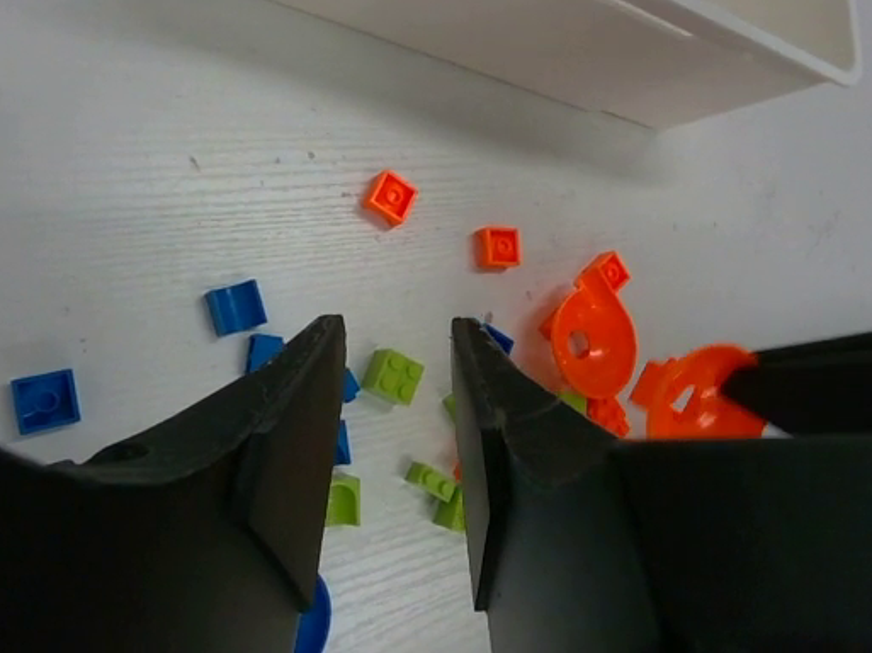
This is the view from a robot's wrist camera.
1. If a sideways scanning beam hits the blue lego at column 45, row 400 after the green brick at column 391, row 376, is it travelling toward the right or left?
Left
2. Suppose a toss meant for the green brick at column 391, row 376 hit the blue lego at column 45, row 400 instead. Did it go wide to the right or left of the target, as seen by the camera?
Left
